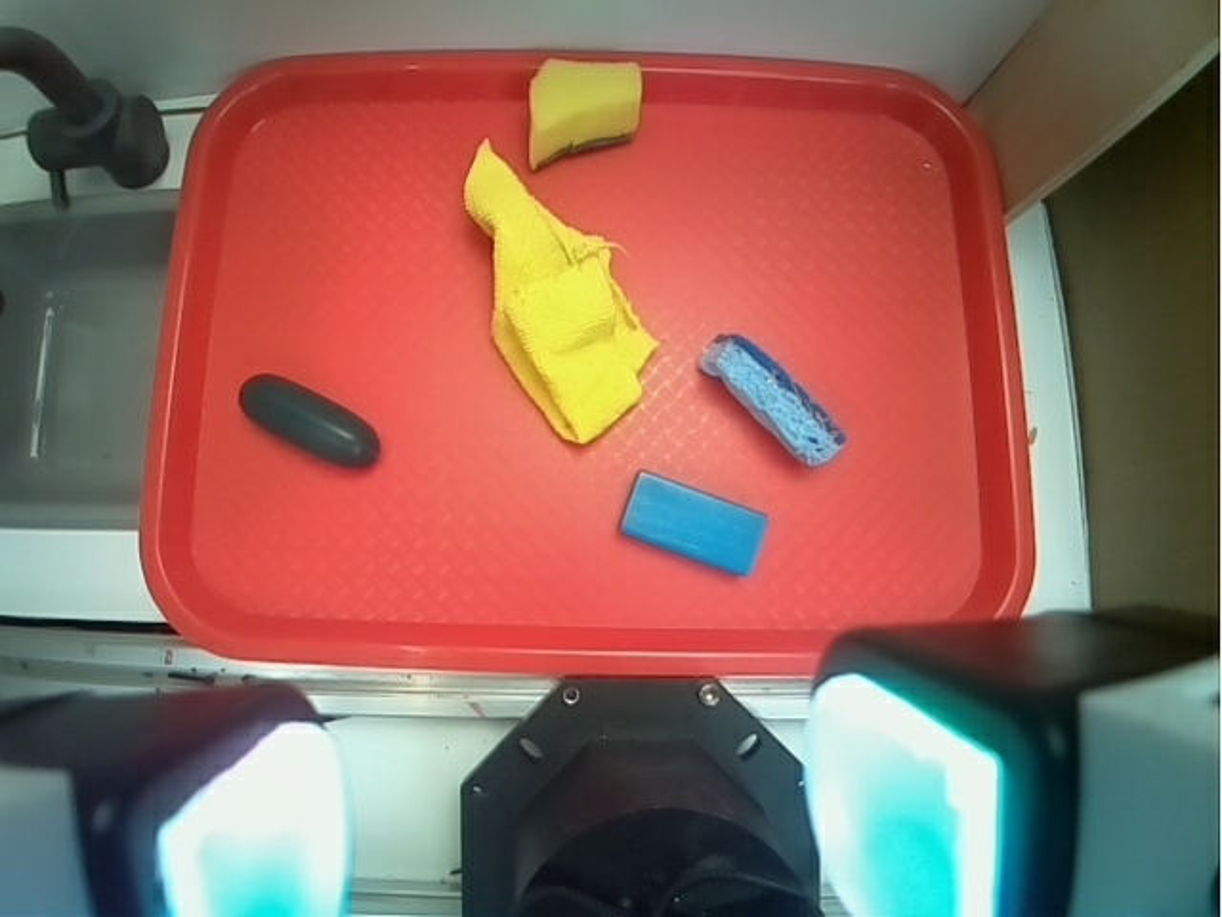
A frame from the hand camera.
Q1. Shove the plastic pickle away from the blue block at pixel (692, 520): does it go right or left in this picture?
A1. Left

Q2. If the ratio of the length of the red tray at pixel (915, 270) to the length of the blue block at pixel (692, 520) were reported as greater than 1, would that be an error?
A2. No

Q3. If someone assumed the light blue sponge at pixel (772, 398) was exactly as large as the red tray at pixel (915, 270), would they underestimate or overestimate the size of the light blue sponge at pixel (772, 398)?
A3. Overestimate

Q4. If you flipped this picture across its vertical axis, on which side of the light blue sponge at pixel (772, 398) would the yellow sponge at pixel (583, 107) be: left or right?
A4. Right

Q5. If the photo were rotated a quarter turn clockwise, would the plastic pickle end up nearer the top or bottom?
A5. Top

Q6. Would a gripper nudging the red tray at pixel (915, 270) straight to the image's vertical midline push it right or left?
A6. Left

